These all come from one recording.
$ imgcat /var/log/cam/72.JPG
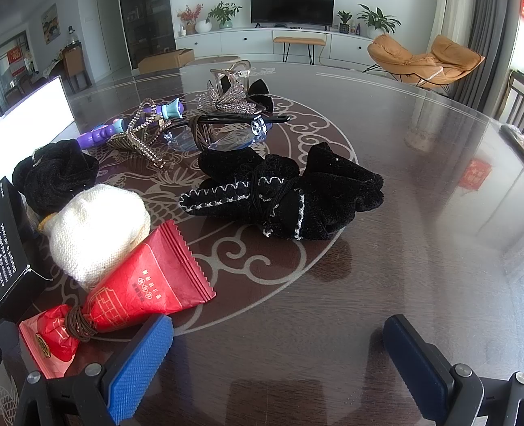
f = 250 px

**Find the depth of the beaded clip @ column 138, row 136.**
21.0 cm

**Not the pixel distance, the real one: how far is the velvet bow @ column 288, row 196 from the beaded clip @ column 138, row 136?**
17.0 cm

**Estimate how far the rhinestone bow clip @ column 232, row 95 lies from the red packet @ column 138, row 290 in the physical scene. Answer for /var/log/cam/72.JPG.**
21.0 cm

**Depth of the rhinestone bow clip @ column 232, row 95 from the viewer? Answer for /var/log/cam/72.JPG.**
24.0 cm

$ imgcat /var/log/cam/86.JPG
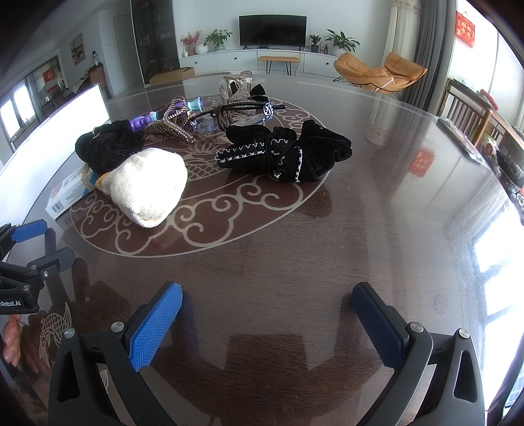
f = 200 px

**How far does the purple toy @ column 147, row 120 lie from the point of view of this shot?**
22.3 cm

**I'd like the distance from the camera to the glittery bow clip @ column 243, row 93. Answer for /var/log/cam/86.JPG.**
24.0 cm

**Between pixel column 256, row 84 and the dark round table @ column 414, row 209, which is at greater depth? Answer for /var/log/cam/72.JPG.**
pixel column 256, row 84

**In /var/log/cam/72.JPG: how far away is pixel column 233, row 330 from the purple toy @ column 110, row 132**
23.9 cm

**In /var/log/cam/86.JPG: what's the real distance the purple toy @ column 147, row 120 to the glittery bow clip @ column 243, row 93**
14.1 cm

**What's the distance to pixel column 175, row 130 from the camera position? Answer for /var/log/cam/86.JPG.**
20.3 cm

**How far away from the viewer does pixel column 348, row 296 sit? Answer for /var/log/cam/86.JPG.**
11.4 cm

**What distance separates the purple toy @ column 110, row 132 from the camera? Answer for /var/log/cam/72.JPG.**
22.6 cm

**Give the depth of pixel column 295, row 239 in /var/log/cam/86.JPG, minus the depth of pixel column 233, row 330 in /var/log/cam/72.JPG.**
2.8 cm

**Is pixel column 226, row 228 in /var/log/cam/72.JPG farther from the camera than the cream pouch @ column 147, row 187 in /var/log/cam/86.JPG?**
yep

